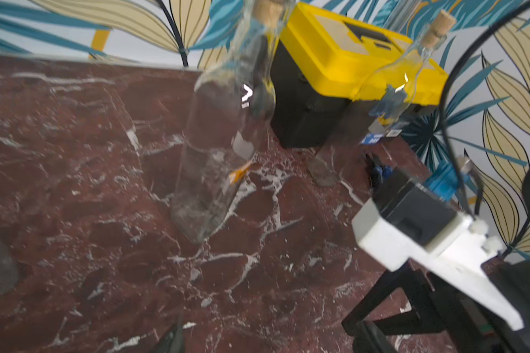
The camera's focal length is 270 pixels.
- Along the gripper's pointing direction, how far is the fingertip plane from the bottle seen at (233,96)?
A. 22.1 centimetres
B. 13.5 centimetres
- B
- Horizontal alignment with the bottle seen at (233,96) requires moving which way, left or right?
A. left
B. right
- A
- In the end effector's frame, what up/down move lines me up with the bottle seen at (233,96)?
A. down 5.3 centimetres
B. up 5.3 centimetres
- B
